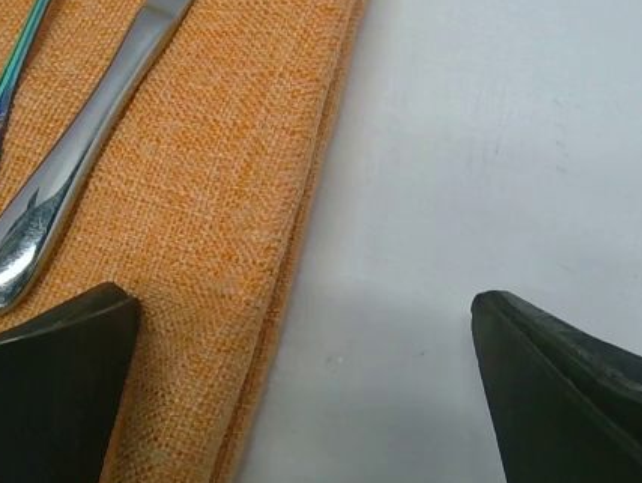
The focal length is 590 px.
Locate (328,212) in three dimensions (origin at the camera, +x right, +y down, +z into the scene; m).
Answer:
(0.002, -0.008, 0.169)

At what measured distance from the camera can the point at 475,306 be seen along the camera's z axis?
15.9cm

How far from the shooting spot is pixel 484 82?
18.7 centimetres

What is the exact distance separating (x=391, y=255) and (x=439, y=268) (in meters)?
0.014

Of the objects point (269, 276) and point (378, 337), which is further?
point (378, 337)

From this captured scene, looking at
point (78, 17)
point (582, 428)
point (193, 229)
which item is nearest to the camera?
point (582, 428)

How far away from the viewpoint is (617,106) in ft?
0.621

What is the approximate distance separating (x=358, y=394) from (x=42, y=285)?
86 mm

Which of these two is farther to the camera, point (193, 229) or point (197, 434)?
point (193, 229)

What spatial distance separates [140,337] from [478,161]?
0.109 meters

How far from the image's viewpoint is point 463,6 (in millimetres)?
194

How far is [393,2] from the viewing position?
191mm

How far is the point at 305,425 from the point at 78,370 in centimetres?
6.2

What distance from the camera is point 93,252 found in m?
0.151

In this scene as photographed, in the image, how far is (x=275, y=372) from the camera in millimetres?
155

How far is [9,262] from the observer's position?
0.483 feet

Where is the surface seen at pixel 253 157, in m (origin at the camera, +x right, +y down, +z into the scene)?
(-0.017, -0.021, 0.144)

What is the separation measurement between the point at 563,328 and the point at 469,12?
122 mm

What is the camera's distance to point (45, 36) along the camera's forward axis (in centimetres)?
16.8

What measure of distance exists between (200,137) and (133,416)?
71 millimetres

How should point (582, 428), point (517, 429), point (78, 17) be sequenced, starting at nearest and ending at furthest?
point (582, 428), point (517, 429), point (78, 17)

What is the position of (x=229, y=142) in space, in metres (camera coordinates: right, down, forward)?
(-0.023, -0.025, 0.149)

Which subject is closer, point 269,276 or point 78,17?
point 269,276
